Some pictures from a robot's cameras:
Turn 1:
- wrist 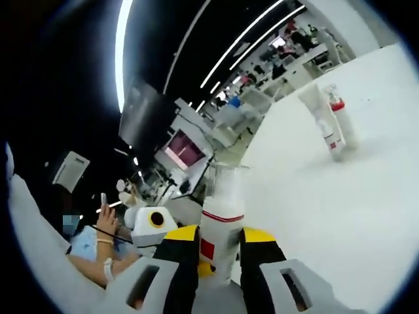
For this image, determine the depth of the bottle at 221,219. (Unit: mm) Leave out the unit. 88
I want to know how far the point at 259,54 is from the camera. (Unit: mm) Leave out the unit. 3841
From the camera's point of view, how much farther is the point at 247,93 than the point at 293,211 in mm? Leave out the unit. 1462
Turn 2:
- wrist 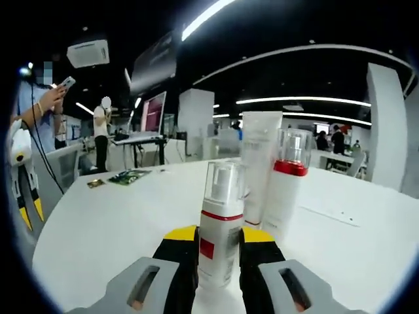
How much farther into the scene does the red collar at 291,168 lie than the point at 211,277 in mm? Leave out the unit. 38
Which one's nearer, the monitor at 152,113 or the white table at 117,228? white table
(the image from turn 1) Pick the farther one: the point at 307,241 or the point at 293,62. point at 293,62
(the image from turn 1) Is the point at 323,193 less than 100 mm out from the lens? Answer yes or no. No.
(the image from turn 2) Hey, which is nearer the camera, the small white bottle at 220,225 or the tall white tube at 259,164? small white bottle
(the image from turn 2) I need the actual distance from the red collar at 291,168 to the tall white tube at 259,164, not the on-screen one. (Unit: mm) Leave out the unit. 43
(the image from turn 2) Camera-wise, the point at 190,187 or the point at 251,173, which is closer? point at 251,173
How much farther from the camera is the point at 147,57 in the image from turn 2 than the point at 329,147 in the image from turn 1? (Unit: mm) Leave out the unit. 363
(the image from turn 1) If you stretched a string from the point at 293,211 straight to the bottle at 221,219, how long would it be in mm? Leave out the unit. 279
